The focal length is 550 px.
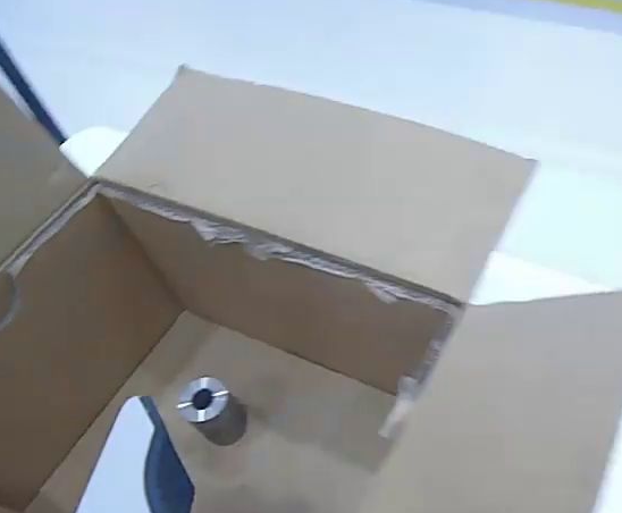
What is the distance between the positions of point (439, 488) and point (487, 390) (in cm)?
5.2

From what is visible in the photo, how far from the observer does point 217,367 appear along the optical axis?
19.96 inches

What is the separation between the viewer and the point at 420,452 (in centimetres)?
25.4

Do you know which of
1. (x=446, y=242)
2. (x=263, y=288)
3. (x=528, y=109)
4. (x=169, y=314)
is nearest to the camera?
(x=446, y=242)

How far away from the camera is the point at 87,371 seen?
48.8 centimetres

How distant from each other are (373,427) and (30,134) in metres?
0.319

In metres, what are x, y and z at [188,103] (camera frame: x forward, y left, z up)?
(0.470, 0.091, 0.110)

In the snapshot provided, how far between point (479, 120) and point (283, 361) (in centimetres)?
139.5

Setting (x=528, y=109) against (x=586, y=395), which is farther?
(x=528, y=109)

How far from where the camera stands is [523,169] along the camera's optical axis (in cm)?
34.8

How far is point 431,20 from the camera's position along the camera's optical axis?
2.086m

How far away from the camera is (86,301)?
1.555ft

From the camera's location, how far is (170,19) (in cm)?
238.0

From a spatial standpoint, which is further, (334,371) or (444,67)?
(444,67)

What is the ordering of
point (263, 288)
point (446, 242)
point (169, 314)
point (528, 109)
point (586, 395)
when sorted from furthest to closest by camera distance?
1. point (528, 109)
2. point (169, 314)
3. point (263, 288)
4. point (446, 242)
5. point (586, 395)

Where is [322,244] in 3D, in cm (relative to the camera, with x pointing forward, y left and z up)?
(35.7, -0.6, 0.3)

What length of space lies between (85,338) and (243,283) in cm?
13.6

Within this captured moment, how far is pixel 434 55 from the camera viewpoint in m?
1.948

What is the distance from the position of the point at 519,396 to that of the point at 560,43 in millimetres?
1969

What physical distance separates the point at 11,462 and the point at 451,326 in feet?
1.158

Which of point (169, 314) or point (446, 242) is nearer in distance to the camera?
point (446, 242)

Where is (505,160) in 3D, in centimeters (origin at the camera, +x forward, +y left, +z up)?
(35.6, -12.4, 6.1)

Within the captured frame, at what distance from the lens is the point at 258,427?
45.9 centimetres
